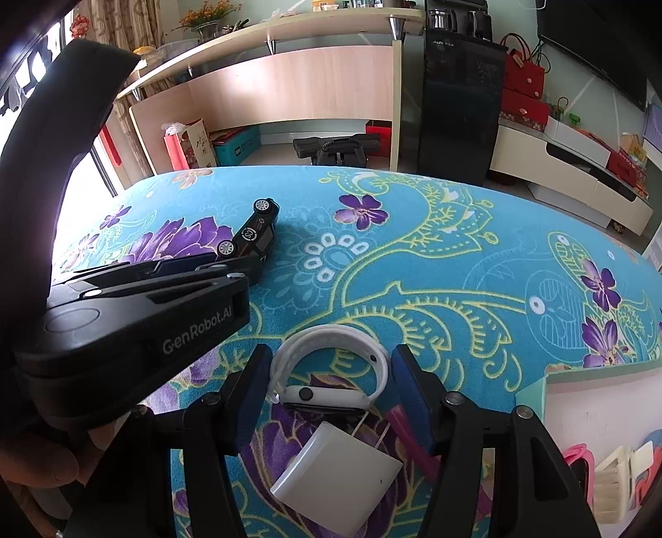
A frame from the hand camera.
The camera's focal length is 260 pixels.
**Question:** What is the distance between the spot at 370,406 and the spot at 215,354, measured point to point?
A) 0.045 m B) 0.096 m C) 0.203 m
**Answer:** B

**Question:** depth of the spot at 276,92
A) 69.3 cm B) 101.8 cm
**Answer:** B

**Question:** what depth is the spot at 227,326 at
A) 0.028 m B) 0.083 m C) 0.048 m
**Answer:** B

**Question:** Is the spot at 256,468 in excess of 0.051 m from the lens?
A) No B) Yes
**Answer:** B

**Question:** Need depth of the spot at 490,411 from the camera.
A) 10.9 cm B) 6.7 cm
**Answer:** B

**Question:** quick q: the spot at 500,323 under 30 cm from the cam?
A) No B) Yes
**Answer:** B

